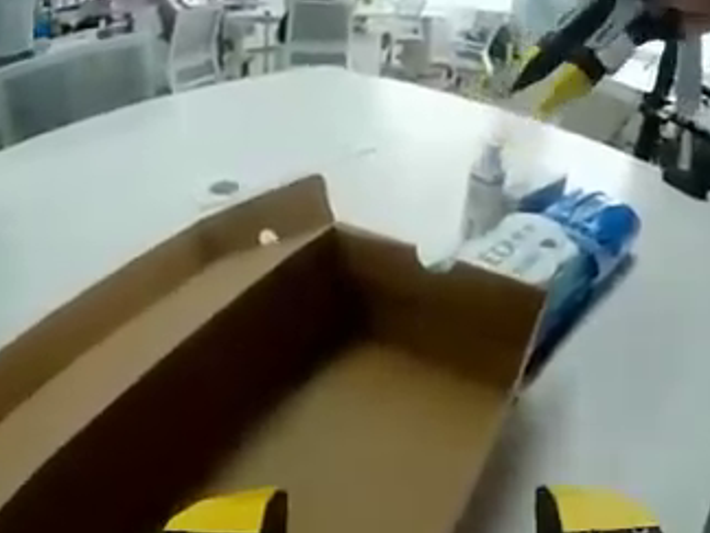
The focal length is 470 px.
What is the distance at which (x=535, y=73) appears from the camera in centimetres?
36.8

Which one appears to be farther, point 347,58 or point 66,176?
point 347,58

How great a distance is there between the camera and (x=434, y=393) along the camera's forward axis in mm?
306

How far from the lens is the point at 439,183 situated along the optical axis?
607 millimetres

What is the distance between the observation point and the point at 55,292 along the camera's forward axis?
0.387 meters

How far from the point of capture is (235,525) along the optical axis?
0.086 meters

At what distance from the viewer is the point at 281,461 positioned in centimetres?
25.9

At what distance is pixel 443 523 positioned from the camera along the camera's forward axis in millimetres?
225

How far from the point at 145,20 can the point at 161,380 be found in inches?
120.85

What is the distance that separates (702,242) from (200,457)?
0.670 m

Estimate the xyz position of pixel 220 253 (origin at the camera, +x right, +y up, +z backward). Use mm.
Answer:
(-119, 12, -398)

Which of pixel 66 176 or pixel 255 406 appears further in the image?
pixel 66 176

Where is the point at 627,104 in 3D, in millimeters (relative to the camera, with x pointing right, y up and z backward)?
(1278, 800, -1847)

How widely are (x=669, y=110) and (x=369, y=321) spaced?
894 mm

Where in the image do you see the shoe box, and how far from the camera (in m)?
[259,387], 0.289 m

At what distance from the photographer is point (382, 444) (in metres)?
0.272

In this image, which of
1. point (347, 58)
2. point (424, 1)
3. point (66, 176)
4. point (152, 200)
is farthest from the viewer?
point (424, 1)

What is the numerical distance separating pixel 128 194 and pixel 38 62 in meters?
0.627
